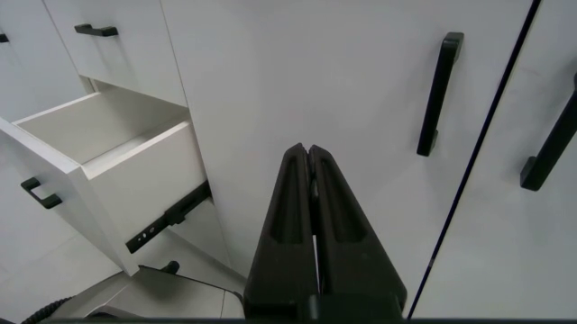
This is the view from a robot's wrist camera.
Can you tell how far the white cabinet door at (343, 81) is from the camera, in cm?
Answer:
29.0 centimetres
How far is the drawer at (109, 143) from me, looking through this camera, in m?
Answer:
0.703 metres
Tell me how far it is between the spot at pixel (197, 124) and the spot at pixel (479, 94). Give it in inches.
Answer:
15.2 inches
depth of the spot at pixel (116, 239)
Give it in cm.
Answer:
45.2 centimetres
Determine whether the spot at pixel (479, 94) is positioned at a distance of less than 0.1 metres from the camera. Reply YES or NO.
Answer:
NO
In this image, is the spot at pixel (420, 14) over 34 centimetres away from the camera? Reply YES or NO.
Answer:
NO
